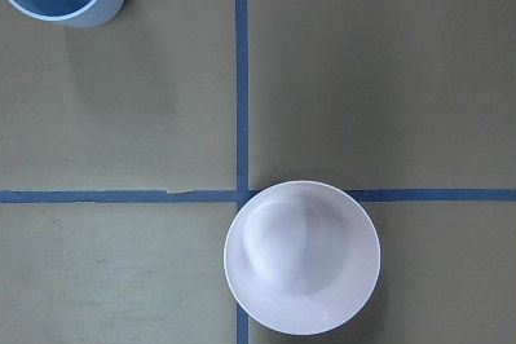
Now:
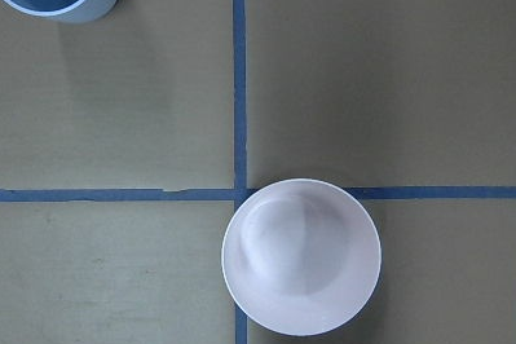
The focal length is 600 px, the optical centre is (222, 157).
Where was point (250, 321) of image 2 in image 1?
[251, 321]
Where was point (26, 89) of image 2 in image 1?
[33, 93]
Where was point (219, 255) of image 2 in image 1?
[221, 256]
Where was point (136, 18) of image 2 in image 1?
[141, 23]
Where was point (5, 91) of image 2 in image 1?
[12, 94]
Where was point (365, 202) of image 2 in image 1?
[365, 204]
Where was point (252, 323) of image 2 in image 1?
[254, 323]
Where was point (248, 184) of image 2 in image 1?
[250, 185]
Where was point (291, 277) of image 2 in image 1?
[292, 278]
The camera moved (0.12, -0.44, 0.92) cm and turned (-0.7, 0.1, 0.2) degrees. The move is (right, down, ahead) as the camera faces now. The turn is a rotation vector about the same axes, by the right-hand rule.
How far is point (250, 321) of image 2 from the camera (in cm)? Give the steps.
Same point in image 1: (251, 321)
Lens distortion: small
Corrected for the turn = (251, 321) rotated by (0.7, -0.1, -0.2) degrees = (250, 313)
Parallax in y = 313 - 321 = -8 px, too small to triangulate
Depth by eye ≈ 50.3 cm
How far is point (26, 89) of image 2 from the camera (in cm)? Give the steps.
Same point in image 1: (33, 93)
Lens distortion: small
Corrected for the turn = (33, 93) rotated by (0.7, -0.1, -0.2) degrees = (31, 86)
Parallax in x = 31 - 26 = 5 px, too small to triangulate
Depth by eye ≈ 49.7 cm
